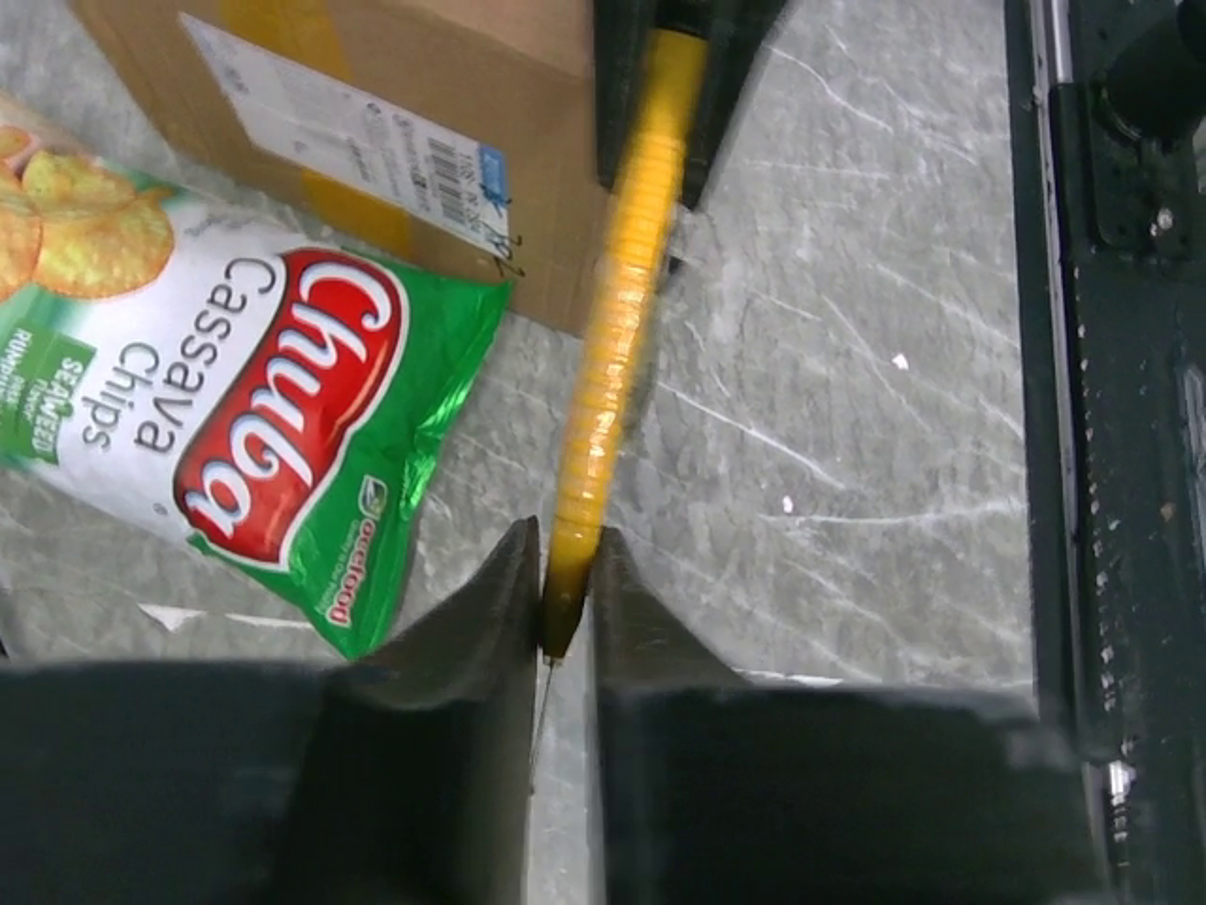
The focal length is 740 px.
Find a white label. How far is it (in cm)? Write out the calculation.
Location: (328, 127)
Edges: (211, 72), (505, 207)
Size in pixels = sqrt((505 - 211)^2 + (207 - 72)^2) = 324 px
True size: about 13.1 cm
Distance = focal length * true size / size in pixels = 740 * 13.1 / 324 = 29.9 cm
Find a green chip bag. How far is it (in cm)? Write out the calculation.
Location: (240, 385)
Edges: (137, 525), (250, 215)
Size in pixels = sqrt((250 - 137)^2 + (525 - 215)^2) = 330 px
True size: about 13.5 cm
Distance = focal length * true size / size in pixels = 740 * 13.5 / 330 = 30.3 cm
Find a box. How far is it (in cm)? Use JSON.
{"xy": [424, 123], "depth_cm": 26.2}
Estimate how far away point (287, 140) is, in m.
0.318
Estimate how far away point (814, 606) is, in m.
0.365
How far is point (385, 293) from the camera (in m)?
0.307
